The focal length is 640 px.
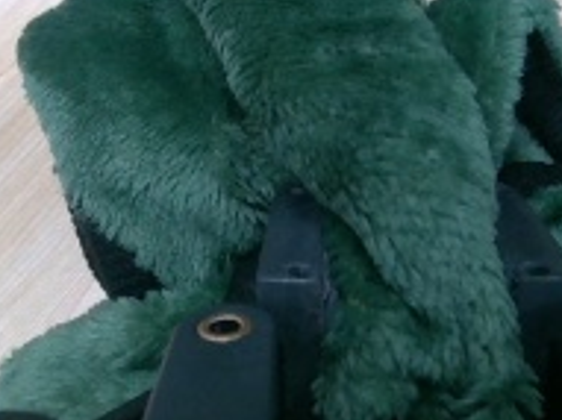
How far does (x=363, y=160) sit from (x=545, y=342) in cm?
3.2

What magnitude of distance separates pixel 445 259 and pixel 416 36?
35 mm

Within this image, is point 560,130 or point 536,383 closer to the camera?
point 536,383

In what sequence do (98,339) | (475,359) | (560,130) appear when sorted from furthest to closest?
1. (560,130)
2. (98,339)
3. (475,359)

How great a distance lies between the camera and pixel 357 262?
83 mm

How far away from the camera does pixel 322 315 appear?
0.08 m

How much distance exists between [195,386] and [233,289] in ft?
0.10

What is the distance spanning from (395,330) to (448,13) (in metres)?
0.06

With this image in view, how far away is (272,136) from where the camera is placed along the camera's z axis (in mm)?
91

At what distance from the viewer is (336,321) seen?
0.08 metres

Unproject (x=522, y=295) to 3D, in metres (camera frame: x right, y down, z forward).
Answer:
(0.029, 0.010, 0.075)

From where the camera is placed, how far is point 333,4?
9.5cm

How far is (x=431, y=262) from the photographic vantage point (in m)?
0.08

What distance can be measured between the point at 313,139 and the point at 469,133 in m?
0.02

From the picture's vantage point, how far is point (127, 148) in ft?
0.32

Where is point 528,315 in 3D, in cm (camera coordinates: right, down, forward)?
(3.0, 1.3, 7.5)

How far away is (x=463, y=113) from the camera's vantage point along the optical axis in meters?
0.09

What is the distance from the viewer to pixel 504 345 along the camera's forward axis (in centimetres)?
7.3

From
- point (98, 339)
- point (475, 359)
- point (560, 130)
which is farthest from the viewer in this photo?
point (560, 130)

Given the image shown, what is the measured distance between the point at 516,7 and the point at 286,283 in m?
0.06

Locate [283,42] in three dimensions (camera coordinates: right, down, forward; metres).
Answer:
(0.001, -0.025, 0.092)

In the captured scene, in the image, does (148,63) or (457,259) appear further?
(148,63)

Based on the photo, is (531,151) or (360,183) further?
(531,151)
